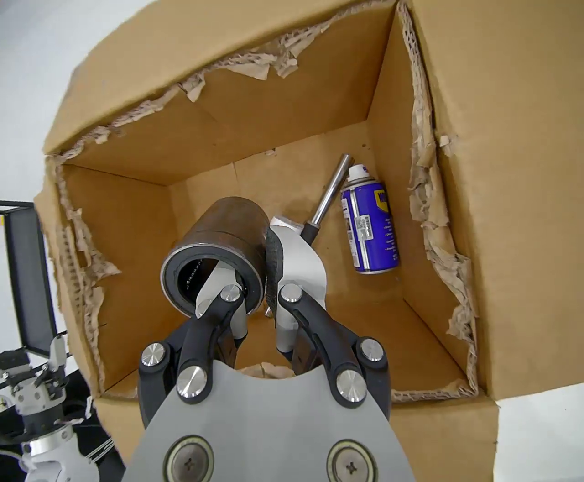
Next, the distance between the box floor at pixel (410, 347) and the metal rod at pixel (331, 192).
Answer: 16.8 cm.
How far from the camera would you say the metal rod at pixel (331, 192) is?
Answer: 25.1 cm.
Work out how far the box floor at pixel (410, 347) is from the camera's viewpoint.
Answer: 16.4 cm.
